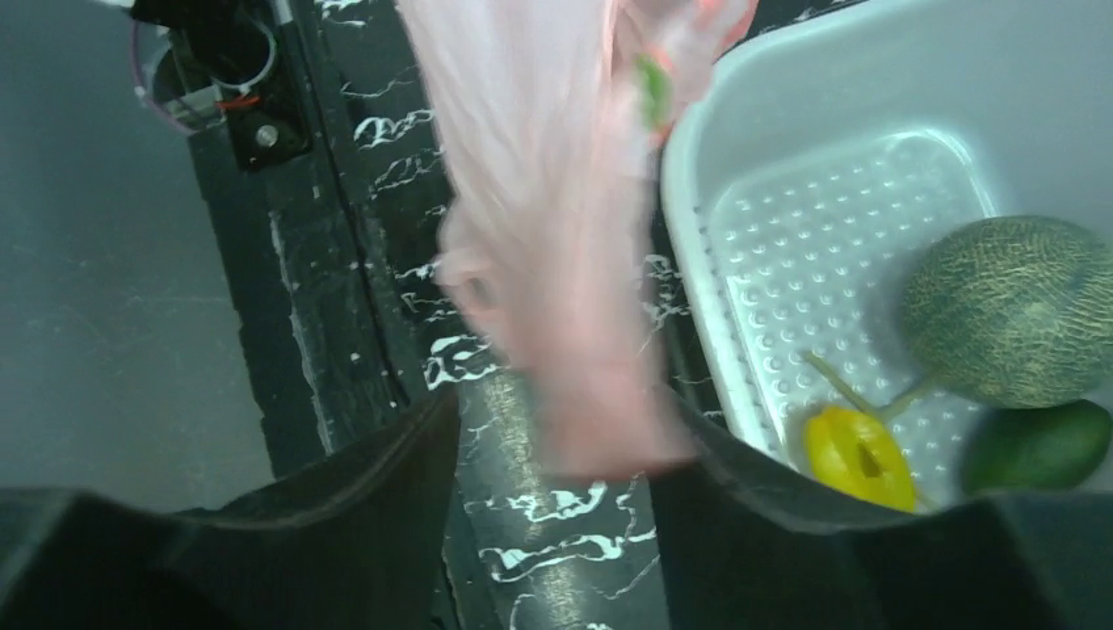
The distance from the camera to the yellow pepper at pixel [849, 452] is 14.8 in.
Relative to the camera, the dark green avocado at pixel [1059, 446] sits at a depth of 14.0 in.
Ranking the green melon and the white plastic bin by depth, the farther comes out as the white plastic bin.
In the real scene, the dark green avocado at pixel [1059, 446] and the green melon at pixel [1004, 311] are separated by 4.7 in, point to point.
